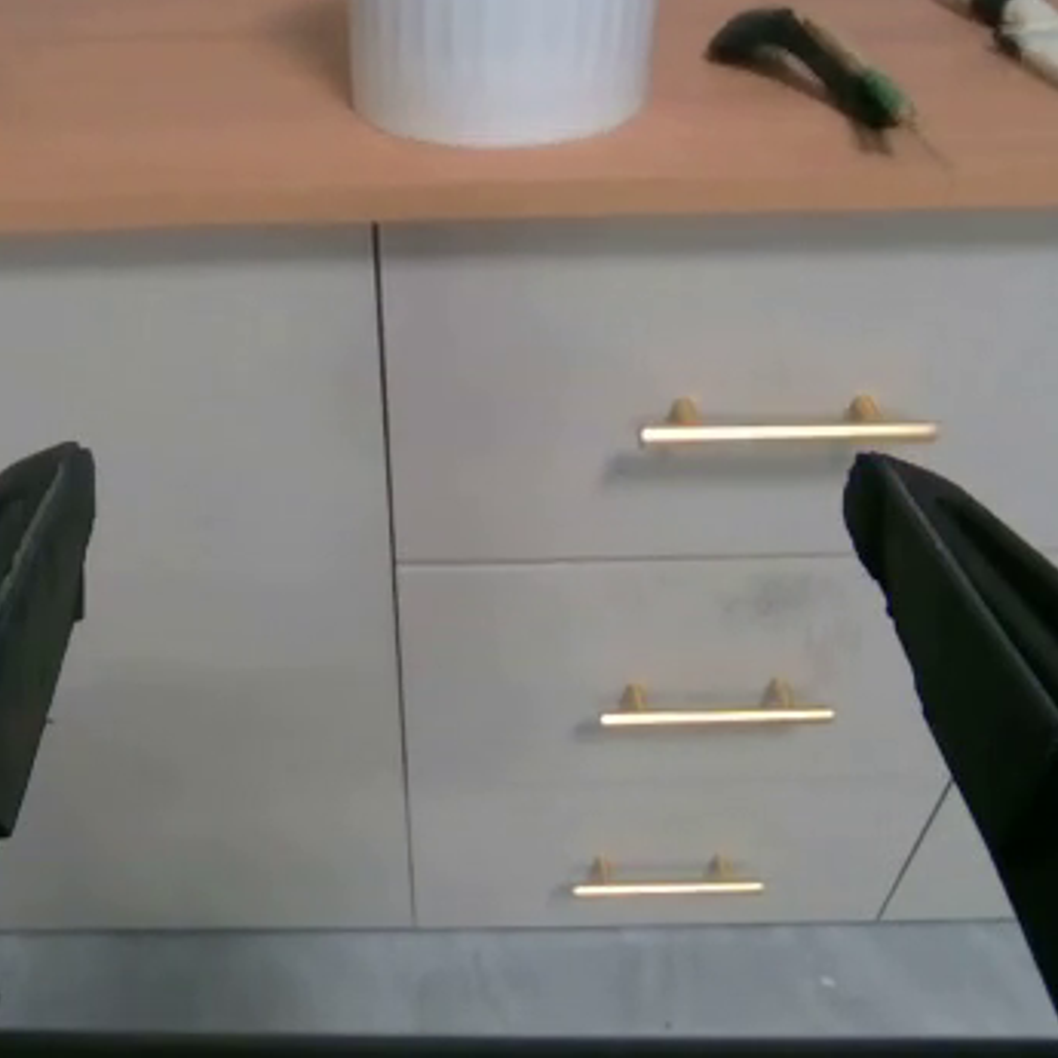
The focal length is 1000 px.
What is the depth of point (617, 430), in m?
0.531
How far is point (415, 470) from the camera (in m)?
0.545
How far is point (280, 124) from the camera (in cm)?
46.3
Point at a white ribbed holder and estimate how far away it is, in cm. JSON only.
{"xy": [501, 35], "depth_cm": 41.7}
